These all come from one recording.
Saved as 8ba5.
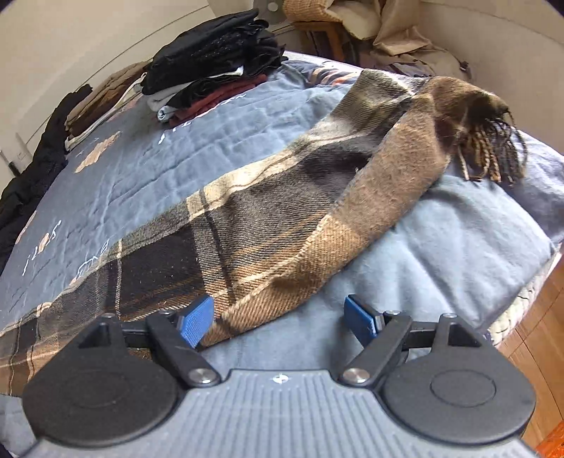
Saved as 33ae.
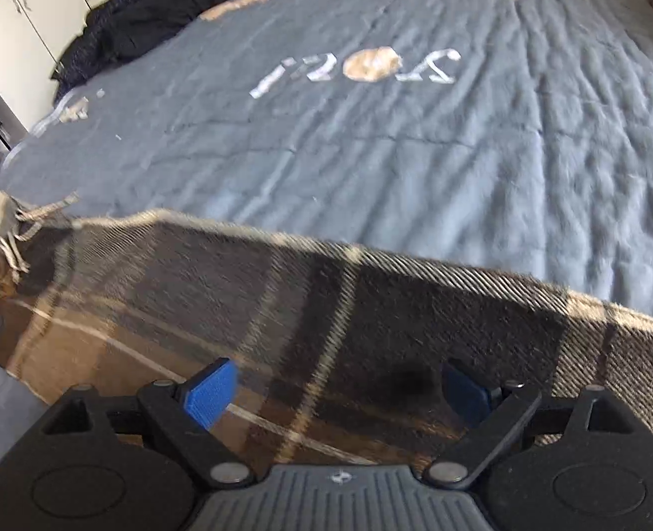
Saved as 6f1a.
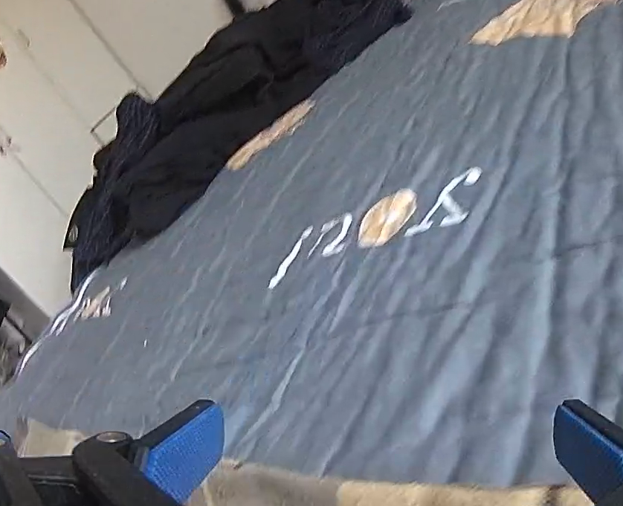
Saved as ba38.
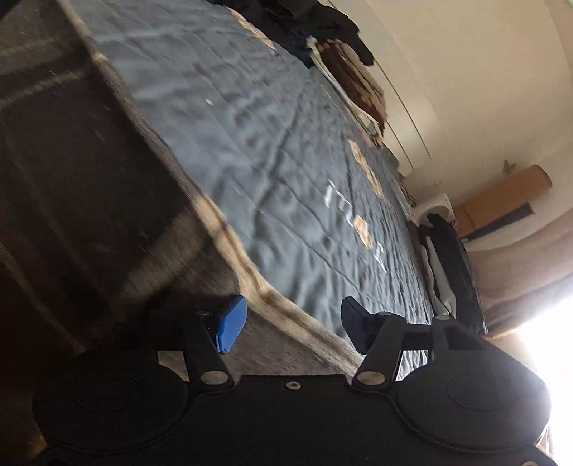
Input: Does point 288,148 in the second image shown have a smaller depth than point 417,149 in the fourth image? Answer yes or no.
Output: yes
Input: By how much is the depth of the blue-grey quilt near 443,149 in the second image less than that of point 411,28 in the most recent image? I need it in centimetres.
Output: 94.5 centimeters
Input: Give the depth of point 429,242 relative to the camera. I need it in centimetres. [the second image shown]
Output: 20.7 centimeters
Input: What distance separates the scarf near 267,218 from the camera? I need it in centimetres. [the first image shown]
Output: 21.6 centimeters
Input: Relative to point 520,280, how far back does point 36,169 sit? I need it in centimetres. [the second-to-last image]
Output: 190.7 centimeters
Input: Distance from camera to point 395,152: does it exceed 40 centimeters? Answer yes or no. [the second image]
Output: no
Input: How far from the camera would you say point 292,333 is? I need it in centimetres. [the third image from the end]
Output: 18.3 centimeters
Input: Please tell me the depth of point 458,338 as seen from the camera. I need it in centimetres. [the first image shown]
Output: 6.9 centimeters
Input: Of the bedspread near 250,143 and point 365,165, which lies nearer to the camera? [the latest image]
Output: the bedspread near 250,143
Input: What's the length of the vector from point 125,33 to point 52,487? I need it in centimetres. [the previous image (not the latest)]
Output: 279.7 centimeters
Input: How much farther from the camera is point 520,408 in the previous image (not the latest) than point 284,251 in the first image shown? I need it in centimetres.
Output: 5.5 centimeters
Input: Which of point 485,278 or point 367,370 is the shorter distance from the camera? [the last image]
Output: point 367,370
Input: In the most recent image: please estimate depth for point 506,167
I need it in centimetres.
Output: 176.6 centimeters
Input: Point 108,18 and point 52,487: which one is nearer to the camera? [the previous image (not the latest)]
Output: point 52,487
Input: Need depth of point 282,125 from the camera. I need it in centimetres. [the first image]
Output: 31.8 centimeters
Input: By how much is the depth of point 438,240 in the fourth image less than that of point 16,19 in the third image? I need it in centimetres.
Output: 133.2 centimeters
